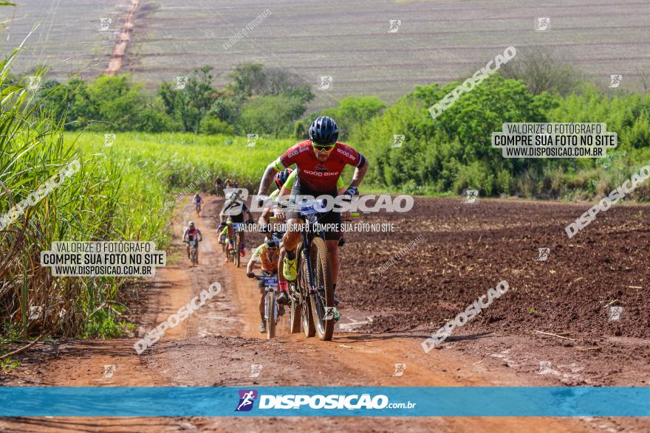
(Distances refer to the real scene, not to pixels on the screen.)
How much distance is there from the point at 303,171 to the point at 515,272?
7462 mm

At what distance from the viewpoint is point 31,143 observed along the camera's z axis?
8531mm

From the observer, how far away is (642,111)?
50656mm

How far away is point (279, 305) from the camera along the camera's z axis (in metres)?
10.6

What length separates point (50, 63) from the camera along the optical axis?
8.70 m

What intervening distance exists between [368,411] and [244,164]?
47.5 meters

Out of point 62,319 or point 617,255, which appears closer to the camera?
point 62,319

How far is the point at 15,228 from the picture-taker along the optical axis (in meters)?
7.81

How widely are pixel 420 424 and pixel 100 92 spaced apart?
7712 cm

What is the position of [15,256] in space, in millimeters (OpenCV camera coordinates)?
(-3096, 399, 7641)

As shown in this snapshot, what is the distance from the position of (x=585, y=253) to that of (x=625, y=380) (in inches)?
419

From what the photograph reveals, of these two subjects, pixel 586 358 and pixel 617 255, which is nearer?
pixel 586 358

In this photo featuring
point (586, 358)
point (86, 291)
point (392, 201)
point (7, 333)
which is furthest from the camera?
point (392, 201)

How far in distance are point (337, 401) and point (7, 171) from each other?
4361 mm

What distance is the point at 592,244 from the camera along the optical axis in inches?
687

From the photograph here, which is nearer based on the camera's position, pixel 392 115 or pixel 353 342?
pixel 353 342

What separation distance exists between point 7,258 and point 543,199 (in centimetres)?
4424

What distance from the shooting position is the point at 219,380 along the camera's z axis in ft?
20.6

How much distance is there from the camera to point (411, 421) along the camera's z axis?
512 cm

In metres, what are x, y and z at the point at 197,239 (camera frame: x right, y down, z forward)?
(-3.42, 0.61, 20.50)

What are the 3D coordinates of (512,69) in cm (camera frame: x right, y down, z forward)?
(1781, -1393, 7244)

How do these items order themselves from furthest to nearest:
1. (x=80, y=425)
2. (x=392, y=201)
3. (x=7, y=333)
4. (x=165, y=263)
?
(x=392, y=201)
(x=165, y=263)
(x=7, y=333)
(x=80, y=425)

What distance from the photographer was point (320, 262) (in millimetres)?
8375
